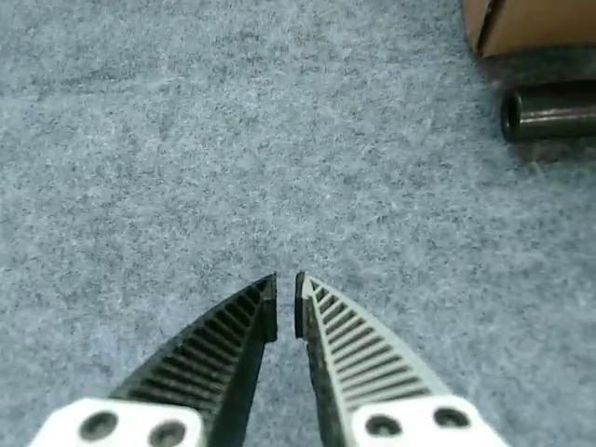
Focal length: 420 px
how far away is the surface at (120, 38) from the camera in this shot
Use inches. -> That's 6.4 inches.
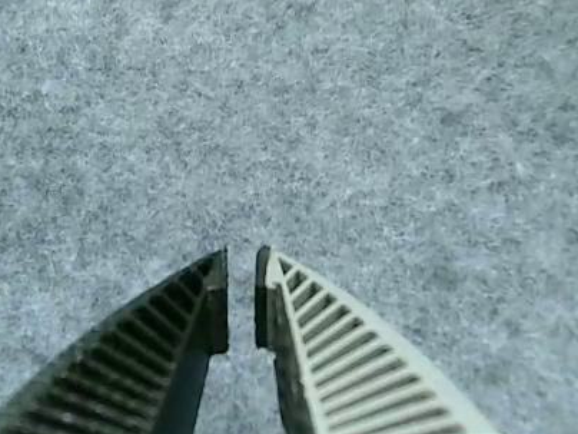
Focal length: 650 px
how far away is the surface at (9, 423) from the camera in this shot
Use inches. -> That's 3.3 inches.
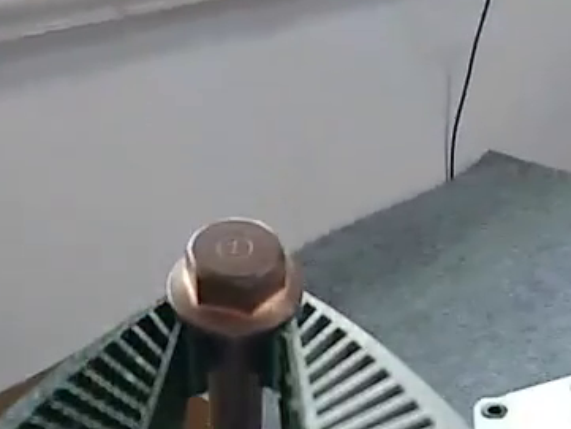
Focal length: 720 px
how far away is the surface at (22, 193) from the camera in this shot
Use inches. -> That's 19.0 inches.
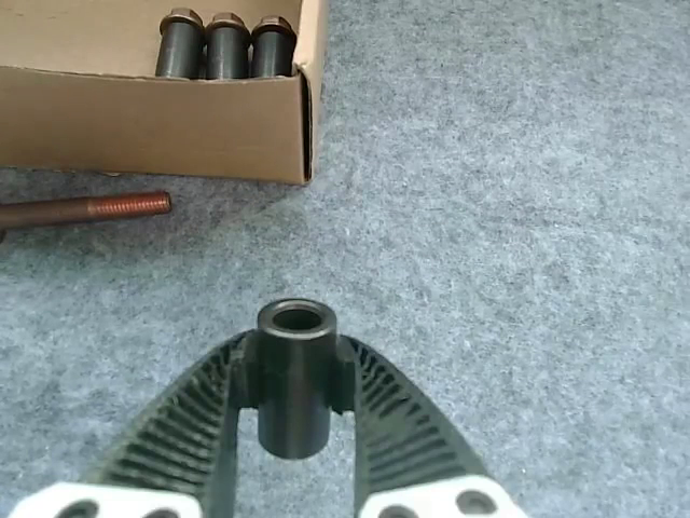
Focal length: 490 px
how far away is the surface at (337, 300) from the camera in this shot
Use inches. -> That's 7.2 inches.
